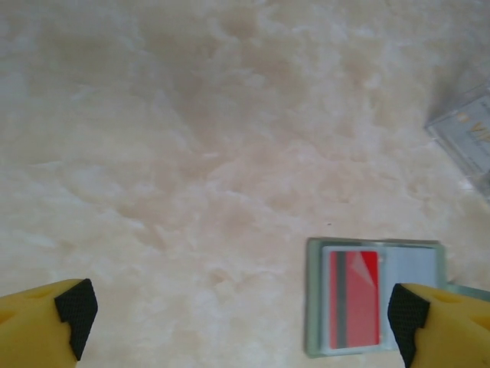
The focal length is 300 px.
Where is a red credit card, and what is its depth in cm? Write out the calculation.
Location: (354, 275)
Edges: (354, 251), (354, 346)
Size in the image = 346 − 251 = 95 px
Actual size ≈ 8.6 cm
Distance from the camera = focal length × actual size ÷ size in the image = 300 × 8.6 ÷ 95 = 27.2 cm
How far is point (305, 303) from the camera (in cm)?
27.5
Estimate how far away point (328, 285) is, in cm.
27.2
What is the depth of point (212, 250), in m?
0.26
